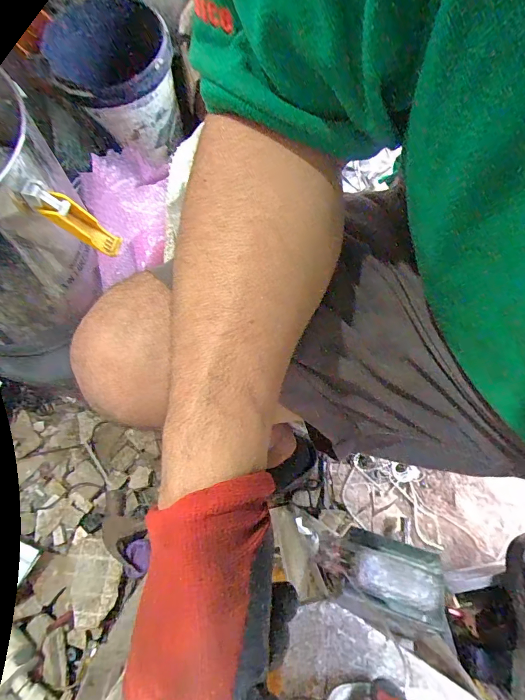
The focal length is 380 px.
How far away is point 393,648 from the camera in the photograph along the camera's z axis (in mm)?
312

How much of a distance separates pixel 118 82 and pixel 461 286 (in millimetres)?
677

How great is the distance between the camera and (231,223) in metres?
0.207

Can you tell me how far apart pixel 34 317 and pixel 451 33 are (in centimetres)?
64.5

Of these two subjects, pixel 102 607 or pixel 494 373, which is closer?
pixel 494 373

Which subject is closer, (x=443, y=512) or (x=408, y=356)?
(x=408, y=356)

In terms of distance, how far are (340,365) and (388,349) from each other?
0.138 ft

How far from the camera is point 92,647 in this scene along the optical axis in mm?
595

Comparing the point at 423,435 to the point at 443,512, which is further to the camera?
the point at 443,512

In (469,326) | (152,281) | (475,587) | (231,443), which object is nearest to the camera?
(231,443)

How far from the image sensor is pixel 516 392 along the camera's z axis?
0.242 metres

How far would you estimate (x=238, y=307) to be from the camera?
0.656ft

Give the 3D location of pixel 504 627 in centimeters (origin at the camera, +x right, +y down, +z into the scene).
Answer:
(34.0, 39.0, 53.0)

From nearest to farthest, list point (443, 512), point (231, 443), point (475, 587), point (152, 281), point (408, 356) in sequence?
point (231, 443) → point (152, 281) → point (408, 356) → point (475, 587) → point (443, 512)

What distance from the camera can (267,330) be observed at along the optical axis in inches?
8.06

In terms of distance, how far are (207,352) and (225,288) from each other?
0.036 m

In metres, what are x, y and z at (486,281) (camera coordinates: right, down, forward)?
(0.127, -0.039, 0.213)

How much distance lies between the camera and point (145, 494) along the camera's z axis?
670mm

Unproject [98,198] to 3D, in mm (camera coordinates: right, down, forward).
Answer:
(-258, -239, 594)

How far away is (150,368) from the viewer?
0.243 meters

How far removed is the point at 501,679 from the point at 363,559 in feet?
1.010

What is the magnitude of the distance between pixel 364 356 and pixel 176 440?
172mm

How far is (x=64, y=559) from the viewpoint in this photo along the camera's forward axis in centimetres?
63.0
